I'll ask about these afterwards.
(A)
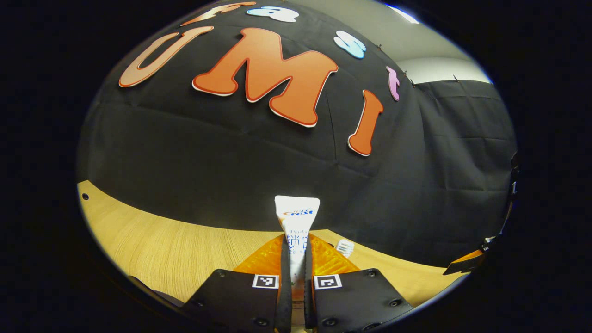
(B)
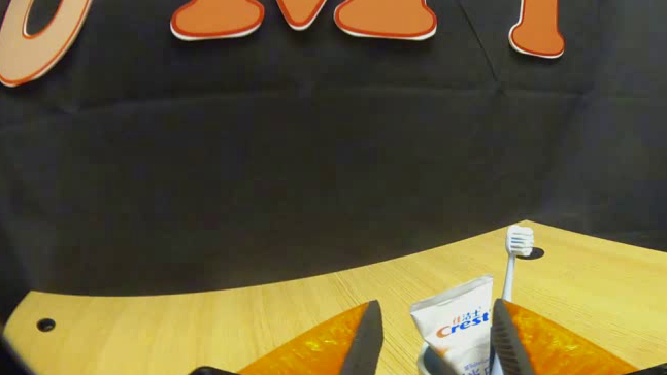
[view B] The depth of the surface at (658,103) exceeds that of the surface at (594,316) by 5.8 in.
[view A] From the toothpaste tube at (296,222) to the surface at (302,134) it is 13.5 in.
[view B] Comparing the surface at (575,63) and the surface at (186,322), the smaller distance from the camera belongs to the surface at (186,322).
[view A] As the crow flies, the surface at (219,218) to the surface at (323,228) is 16.0 in.
